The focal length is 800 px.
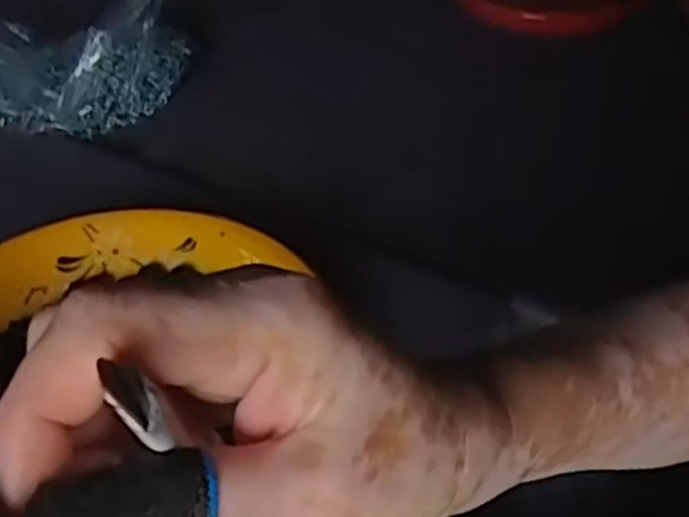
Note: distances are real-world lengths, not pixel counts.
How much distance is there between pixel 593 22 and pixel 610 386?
699 mm

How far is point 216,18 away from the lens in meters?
0.935

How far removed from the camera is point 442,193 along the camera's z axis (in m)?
1.035

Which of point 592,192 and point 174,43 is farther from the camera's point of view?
point 592,192

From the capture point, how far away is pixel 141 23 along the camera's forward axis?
698mm

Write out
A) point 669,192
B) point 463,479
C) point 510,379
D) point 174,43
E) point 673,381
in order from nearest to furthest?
1. point 463,479
2. point 510,379
3. point 673,381
4. point 174,43
5. point 669,192

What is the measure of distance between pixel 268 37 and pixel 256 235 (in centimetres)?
47.6

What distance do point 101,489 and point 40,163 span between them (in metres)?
0.540

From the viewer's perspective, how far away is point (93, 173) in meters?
0.641

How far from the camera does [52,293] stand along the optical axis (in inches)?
20.14

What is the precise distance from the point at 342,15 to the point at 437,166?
0.708 feet

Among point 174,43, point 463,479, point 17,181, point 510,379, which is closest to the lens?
point 463,479

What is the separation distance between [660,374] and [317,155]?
30.74 inches

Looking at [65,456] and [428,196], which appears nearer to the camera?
[65,456]

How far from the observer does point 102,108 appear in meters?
0.714

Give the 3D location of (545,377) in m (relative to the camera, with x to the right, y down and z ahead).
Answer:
(0.061, 0.036, 0.239)

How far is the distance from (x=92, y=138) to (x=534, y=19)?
463mm

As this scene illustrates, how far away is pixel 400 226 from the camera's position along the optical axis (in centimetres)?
107.5

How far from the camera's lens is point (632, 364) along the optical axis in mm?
269

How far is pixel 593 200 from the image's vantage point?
1002 mm

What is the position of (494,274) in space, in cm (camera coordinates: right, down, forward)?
(21.0, 2.3, 111.7)

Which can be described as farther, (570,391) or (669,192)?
(669,192)

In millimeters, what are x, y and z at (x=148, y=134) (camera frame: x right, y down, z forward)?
(-173, -109, 724)
